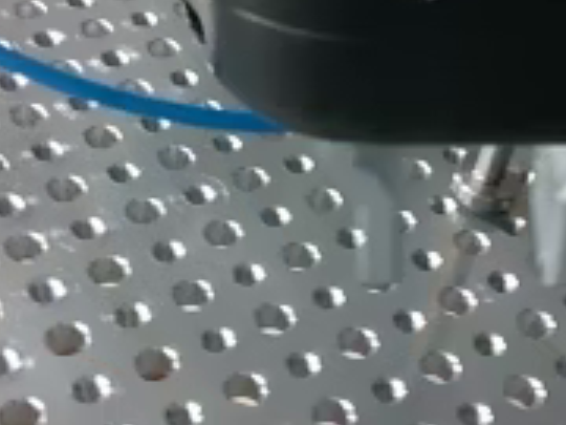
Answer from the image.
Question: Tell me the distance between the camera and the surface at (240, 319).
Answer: 8.7 inches

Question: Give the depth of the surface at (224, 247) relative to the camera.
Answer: 9.2 inches

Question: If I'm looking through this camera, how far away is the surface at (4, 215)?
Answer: 9.3 inches

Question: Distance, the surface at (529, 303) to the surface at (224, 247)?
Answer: 3.0 inches

